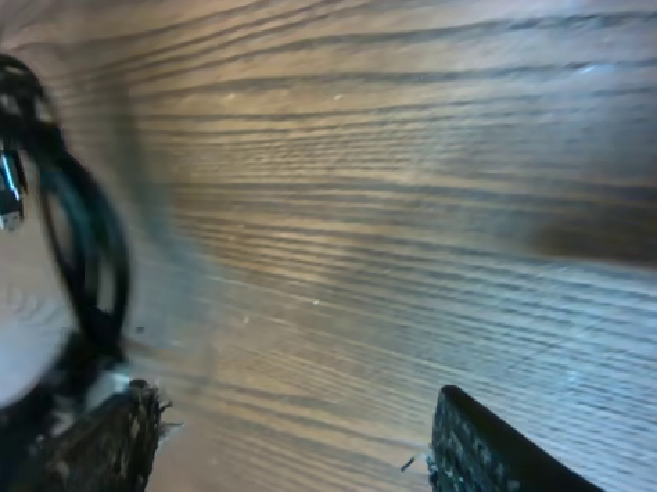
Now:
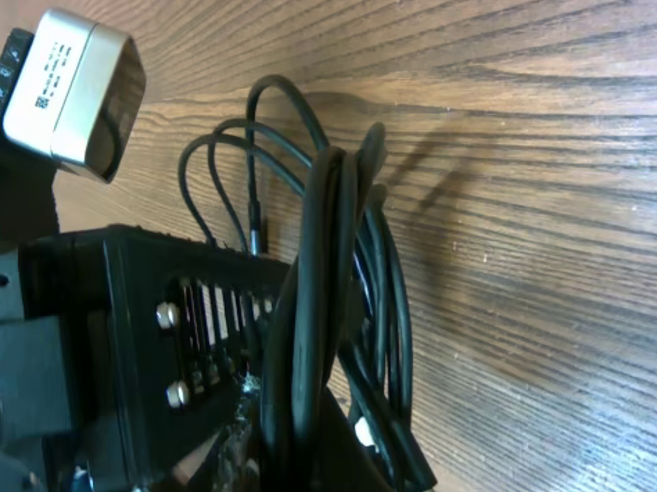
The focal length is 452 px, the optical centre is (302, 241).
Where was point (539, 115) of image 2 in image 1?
[159, 30]
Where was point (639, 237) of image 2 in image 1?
[243, 121]
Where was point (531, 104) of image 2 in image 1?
[151, 21]
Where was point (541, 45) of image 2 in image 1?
out of view
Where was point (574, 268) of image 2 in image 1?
[219, 160]
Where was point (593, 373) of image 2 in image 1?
[257, 245]
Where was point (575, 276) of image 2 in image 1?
[222, 166]
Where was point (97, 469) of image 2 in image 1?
moved
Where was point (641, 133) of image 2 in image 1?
[216, 31]
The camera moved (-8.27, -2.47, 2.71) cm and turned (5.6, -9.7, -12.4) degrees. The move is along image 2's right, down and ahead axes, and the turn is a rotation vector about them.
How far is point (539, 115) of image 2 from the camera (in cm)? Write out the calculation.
Same point in image 1: (159, 30)
Lens distortion: small
Corrected for the turn = (159, 30) rotated by (-5.6, 9.7, 12.4) degrees = (283, 71)
Parallax in x = 283 - 539 = -256 px
Pixels from centre = 283 - 302 = -19 px
Depth = (focal length * move right - pixels from centre * move ahead) / parallax = (452 * (-8.27) - (-19) * 2.71) / (-256) = (-3738.04 - (-51.49)) / (-256) = -3686.55 / (-256) = 14.4 cm
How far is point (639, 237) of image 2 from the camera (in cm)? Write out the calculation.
Same point in image 1: (243, 121)
Lens distortion: small
Corrected for the turn = (243, 121) rotated by (-5.6, 9.7, 12.4) degrees = (342, 166)
Parallax in x = 342 - 639 = -297 px
Pixels from centre = 342 - 302 = 40 px
Depth = (focal length * move right - pixels from centre * move ahead) / parallax = (452 * (-8.27) - 40 * 2.71) / (-297) = (-3738.04 - 108.4) / (-297) = -3846.44 / (-297) = 13.0 cm
